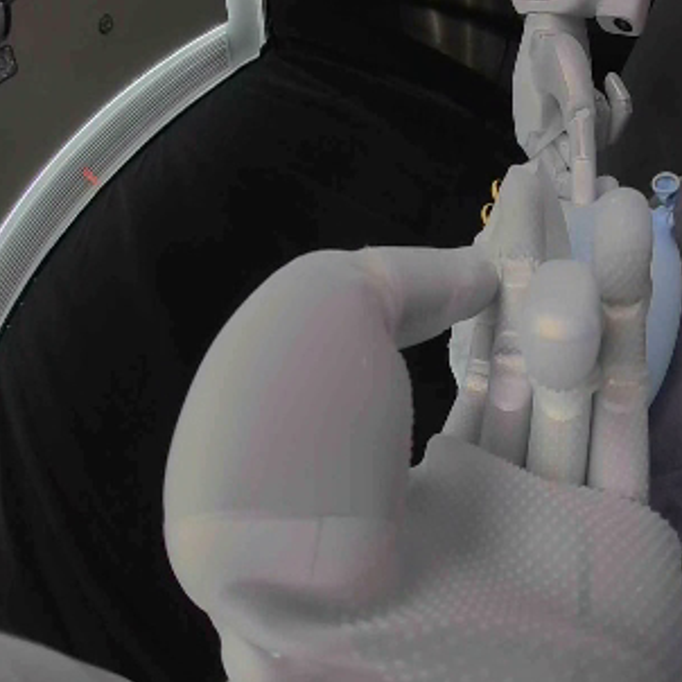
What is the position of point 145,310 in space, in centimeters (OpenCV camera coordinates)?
(-63.7, -6.2, 90.8)

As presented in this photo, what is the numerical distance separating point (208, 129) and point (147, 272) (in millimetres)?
580

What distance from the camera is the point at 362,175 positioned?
1.01 m

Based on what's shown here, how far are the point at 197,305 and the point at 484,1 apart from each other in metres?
1.27

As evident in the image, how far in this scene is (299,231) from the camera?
958 millimetres

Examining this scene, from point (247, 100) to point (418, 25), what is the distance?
0.80 meters

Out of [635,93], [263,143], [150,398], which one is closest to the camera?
[635,93]

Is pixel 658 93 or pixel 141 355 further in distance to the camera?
pixel 141 355

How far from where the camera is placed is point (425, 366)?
0.76m

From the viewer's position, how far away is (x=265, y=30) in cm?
129.1

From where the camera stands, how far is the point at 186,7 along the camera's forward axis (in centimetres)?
95.7

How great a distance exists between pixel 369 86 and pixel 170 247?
3.174ft

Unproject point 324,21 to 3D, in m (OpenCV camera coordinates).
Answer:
(-0.149, -1.169, 1.125)

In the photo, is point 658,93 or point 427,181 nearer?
point 658,93

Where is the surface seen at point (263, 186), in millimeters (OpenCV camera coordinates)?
(-292, -429, 1034)

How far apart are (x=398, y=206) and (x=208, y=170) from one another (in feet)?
2.45

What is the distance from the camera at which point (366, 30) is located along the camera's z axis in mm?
1050

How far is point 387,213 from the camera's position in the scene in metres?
0.95

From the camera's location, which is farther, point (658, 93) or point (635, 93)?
point (635, 93)

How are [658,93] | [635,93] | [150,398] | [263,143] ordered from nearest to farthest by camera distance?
[658,93], [635,93], [150,398], [263,143]

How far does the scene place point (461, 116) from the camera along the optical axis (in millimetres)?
1061

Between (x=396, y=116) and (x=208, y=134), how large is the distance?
2.635ft

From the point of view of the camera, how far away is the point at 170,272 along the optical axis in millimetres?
949
